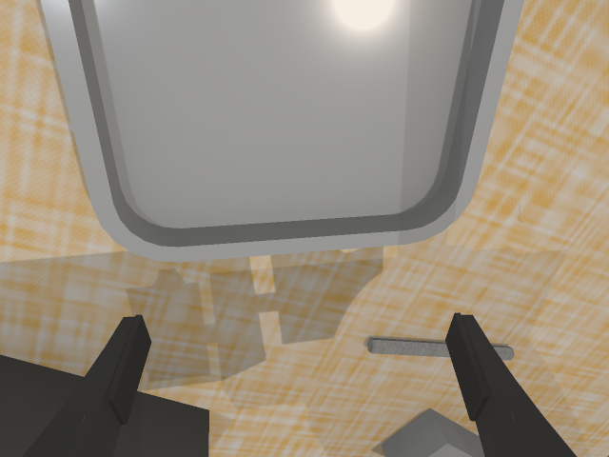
I need to know if the block at x=139, y=438 is closer than 270 mm to the camera.
Yes.
Find the distance between pixel x=191, y=371 and the camera. [millimetres] No need to be exact. Use a full sentence.
In this image, the depth of pixel x=191, y=371 is roughly 198 mm.
Say the depth of pixel x=197, y=387. [millimetres] No need to be exact. Use a full sentence.
Pixel x=197, y=387 is at a depth of 204 mm.
How much more distant from the viewpoint is pixel x=238, y=370 than pixel x=416, y=86 (millimetres)? No need to be exact. Use a full sentence.
The depth of pixel x=238, y=370 exceeds that of pixel x=416, y=86 by 58 mm.
What is the depth value of pixel x=193, y=111 (millimetres)? No need to be exact. Use a full sentence.
From where the picture was taken, pixel x=193, y=111 is about 136 mm away.
